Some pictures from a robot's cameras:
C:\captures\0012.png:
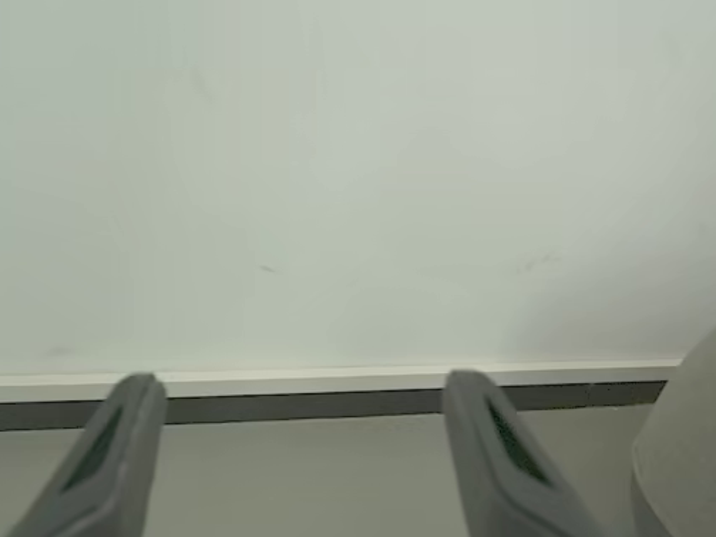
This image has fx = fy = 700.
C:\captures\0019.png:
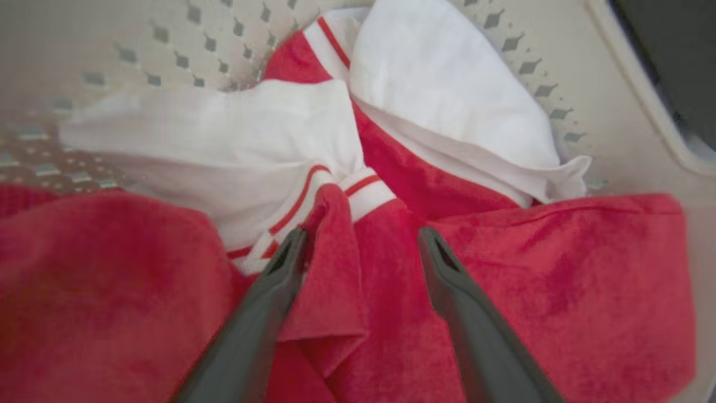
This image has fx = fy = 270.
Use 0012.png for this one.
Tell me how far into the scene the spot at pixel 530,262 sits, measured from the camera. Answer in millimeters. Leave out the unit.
765

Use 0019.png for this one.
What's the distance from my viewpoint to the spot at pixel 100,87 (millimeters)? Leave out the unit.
100

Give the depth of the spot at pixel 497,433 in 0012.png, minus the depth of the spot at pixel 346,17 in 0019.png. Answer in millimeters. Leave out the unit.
-45

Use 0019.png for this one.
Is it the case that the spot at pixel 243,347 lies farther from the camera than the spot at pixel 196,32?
No

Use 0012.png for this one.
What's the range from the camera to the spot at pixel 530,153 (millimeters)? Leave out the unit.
695

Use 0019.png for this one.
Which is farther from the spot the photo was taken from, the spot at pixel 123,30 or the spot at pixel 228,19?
spot at pixel 228,19

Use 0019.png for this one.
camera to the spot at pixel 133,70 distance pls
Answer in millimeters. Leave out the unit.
106

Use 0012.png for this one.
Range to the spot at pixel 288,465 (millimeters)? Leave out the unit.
723

